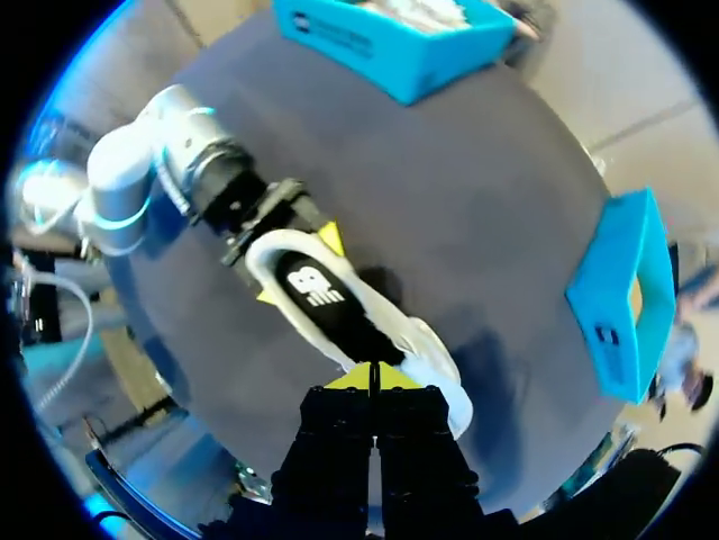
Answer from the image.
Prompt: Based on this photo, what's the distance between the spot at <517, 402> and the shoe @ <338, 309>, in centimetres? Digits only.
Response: 34.7

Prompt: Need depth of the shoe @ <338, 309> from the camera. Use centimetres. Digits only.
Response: 25.8

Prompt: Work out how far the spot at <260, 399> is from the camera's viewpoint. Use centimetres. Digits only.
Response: 29.0

